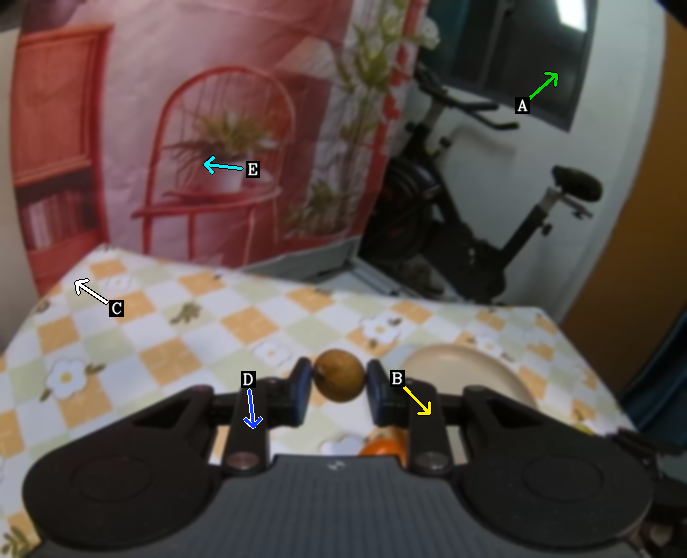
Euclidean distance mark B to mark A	169.5 centimetres
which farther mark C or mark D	Mark C
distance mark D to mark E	77.6 centimetres
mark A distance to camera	97.1 centimetres
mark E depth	70.3 centimetres
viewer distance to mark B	8.3 centimetres
